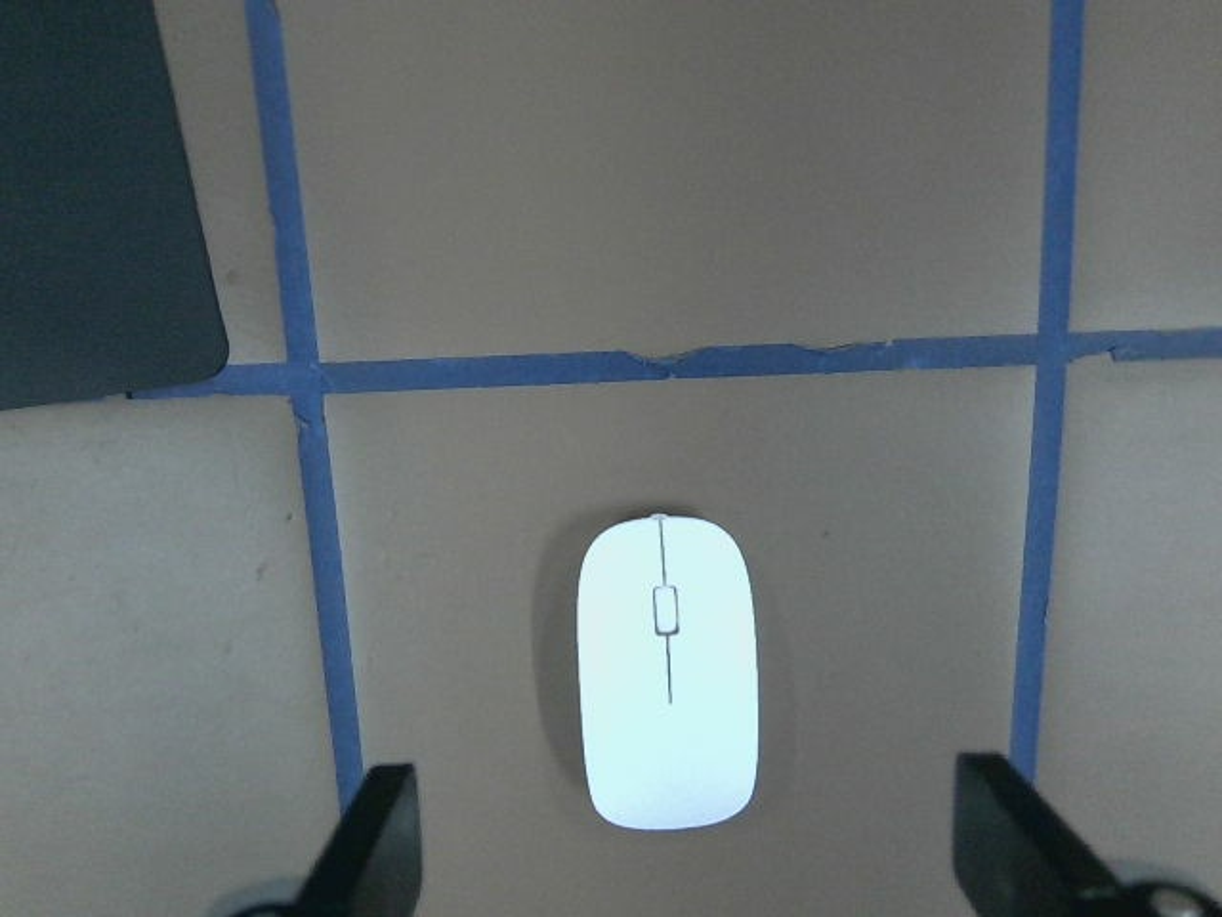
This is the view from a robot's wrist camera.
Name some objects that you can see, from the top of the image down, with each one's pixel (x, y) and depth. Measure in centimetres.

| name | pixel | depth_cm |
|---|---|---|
| black mouse pad | [105, 281] | 27.0 |
| white computer mouse | [669, 677] | 28.0 |

